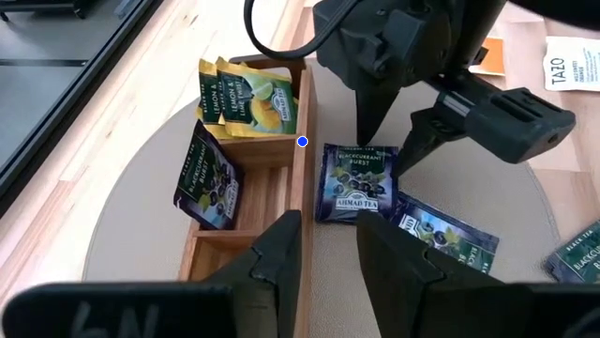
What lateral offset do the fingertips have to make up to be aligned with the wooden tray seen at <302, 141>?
Left: 0.4 inches
